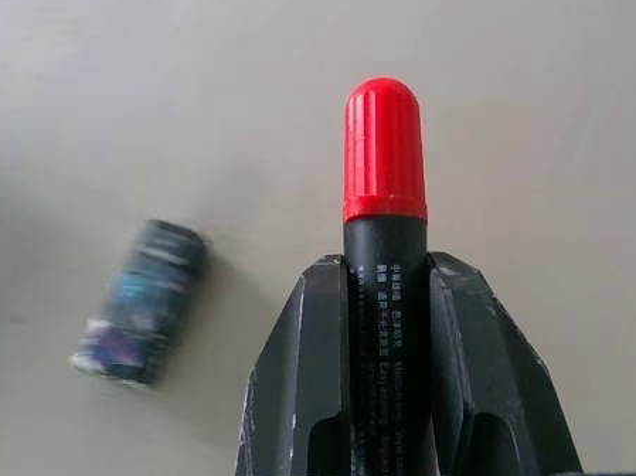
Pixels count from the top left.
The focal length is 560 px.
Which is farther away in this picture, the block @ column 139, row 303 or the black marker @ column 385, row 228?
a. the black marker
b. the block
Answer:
b
